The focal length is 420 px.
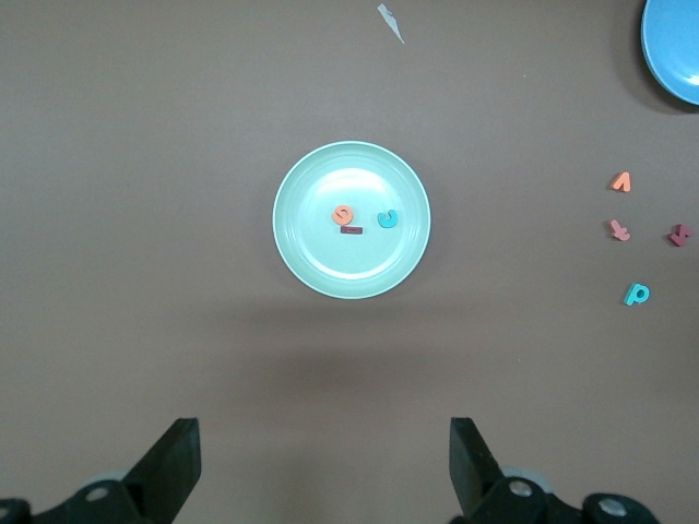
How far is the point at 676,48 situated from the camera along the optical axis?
1.722 feet

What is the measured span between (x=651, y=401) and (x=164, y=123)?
764 mm

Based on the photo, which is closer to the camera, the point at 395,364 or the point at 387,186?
the point at 387,186

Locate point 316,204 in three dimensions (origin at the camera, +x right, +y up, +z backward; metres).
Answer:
(-0.047, 0.080, -0.543)

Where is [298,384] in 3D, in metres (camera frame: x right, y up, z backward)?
(-0.075, -0.163, -0.584)

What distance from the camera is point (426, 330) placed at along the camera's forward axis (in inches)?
22.71

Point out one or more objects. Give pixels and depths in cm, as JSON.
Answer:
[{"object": "green plate", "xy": [317, 257], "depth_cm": 55.3}]

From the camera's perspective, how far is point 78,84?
1.729ft

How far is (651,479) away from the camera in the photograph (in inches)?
24.08

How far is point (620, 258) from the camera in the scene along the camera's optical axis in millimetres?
567

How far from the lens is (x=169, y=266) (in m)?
0.560

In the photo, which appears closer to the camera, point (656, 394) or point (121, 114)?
point (121, 114)

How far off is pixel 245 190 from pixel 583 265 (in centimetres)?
46.2

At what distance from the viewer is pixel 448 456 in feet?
1.976

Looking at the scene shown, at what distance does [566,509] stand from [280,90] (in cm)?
53.3

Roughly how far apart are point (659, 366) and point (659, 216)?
0.688ft

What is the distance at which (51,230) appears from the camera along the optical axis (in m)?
0.552
